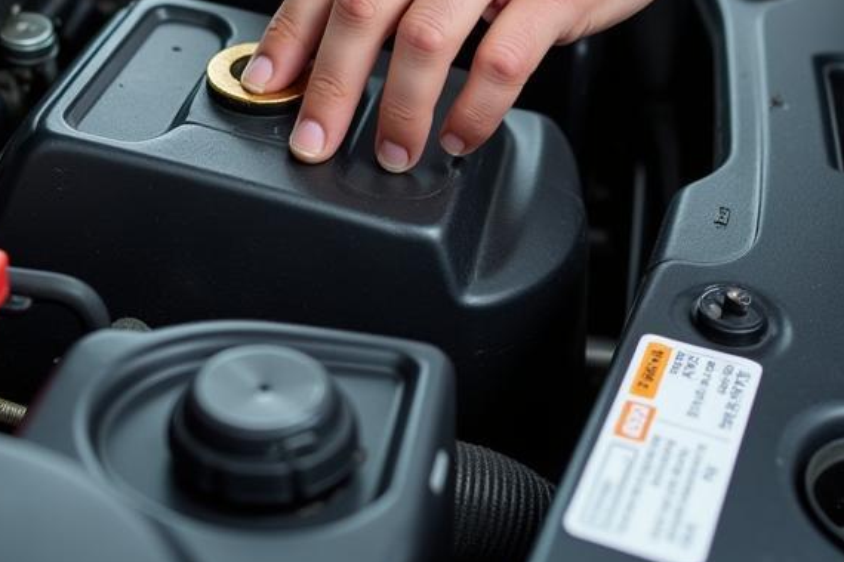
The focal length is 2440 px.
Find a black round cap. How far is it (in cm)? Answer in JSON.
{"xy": [264, 429], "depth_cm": 73.0}
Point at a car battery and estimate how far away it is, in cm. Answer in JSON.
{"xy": [298, 224], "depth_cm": 86.1}
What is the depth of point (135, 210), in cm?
87.9
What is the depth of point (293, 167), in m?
0.882
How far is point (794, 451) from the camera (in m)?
0.790
